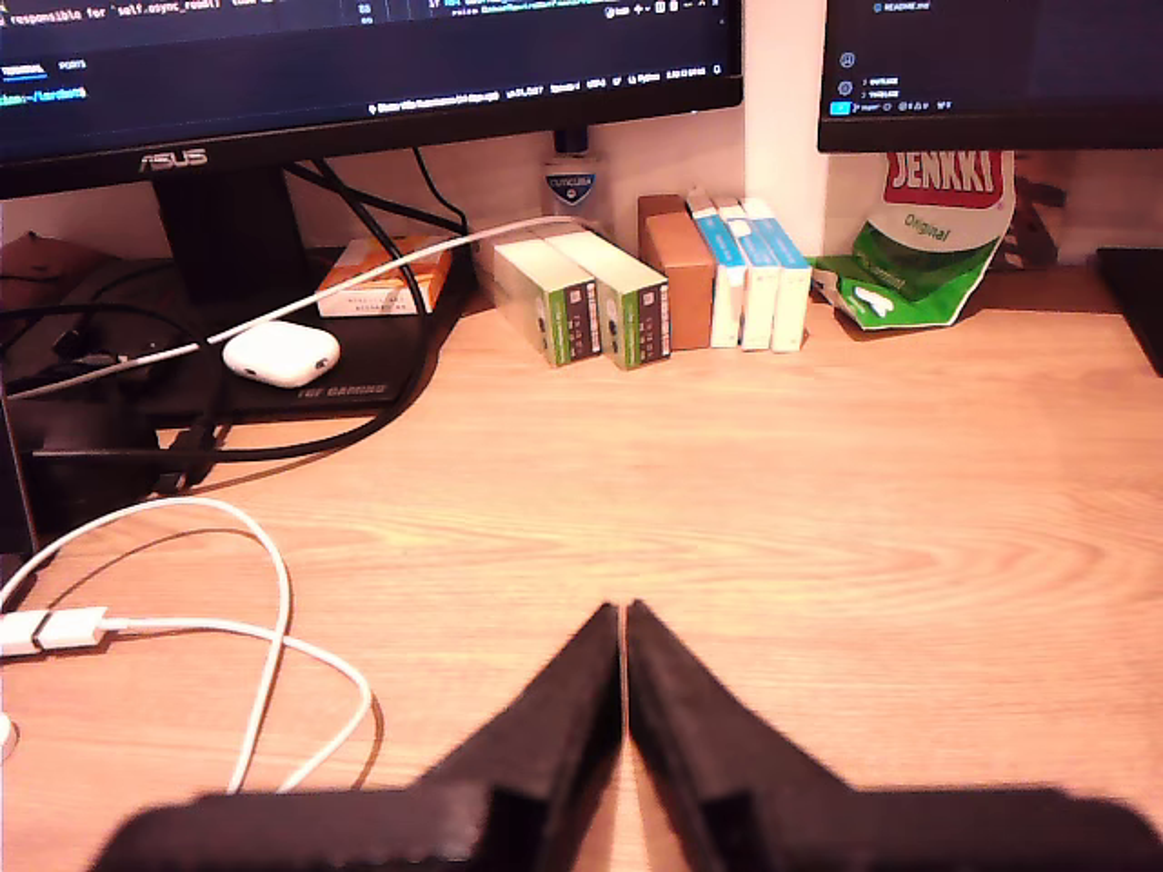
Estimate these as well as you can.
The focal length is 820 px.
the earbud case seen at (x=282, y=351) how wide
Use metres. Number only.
0.064
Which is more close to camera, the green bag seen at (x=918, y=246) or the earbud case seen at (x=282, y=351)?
earbud case
